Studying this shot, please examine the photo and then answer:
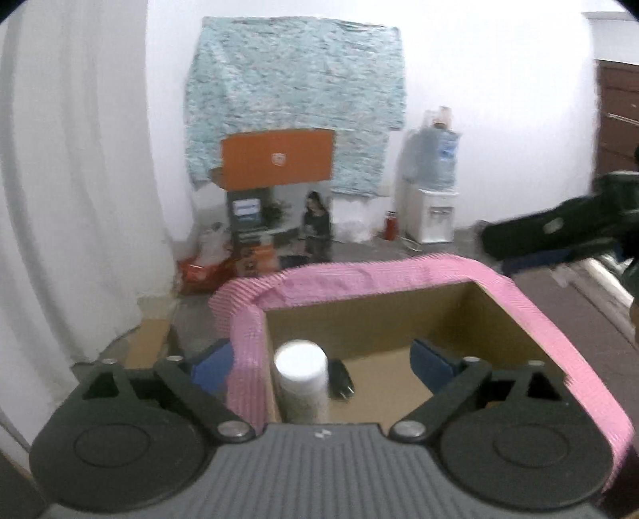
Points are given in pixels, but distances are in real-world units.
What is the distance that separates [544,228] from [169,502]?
0.506 ft

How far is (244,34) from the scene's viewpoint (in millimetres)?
1309

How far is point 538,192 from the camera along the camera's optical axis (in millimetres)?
2040

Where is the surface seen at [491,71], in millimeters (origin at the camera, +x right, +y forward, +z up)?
(1220, 1537, 1457)

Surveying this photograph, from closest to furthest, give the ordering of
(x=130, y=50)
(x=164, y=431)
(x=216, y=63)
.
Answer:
1. (x=164, y=431)
2. (x=130, y=50)
3. (x=216, y=63)

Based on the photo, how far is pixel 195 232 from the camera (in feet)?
5.573

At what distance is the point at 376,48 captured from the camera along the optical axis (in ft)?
4.755

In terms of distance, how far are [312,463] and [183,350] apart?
1141 millimetres

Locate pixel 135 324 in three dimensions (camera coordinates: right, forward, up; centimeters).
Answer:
(-87.1, 117.8, -24.5)

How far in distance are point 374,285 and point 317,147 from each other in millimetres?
742

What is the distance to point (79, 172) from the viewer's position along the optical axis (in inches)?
32.37

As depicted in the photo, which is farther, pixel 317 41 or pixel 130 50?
pixel 317 41

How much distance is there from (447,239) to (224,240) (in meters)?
1.427

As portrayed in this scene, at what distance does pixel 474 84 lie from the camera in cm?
158.7

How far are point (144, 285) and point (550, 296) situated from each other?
5.680 feet

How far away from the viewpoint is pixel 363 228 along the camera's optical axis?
6.202 feet

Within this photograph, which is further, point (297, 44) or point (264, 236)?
point (297, 44)

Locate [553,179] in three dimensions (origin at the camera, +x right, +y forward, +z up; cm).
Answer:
(208.3, 200.2, 83.4)

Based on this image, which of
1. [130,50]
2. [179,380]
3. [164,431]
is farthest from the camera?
[130,50]

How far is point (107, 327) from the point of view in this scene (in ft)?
3.362

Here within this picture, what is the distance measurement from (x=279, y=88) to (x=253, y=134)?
2.503 feet

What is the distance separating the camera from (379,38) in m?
1.419
